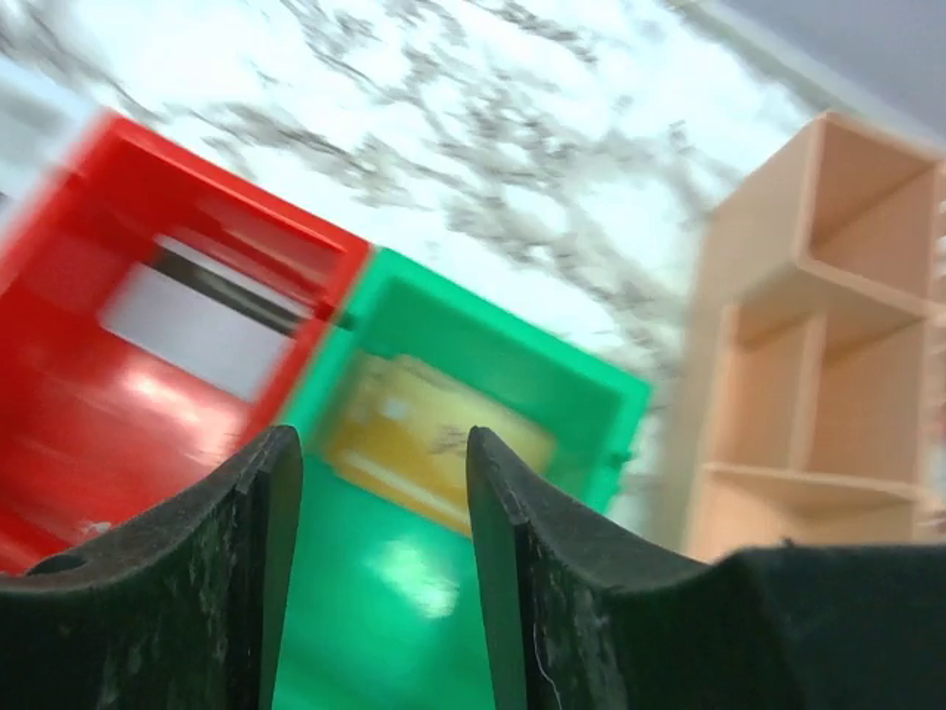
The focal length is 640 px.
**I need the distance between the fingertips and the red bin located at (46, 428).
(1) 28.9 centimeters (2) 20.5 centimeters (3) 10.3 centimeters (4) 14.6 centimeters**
(2)

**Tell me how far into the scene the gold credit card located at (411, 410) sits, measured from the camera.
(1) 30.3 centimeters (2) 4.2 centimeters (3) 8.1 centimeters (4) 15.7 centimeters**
(1)

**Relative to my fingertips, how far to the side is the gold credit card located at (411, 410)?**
right by 0.9 centimeters

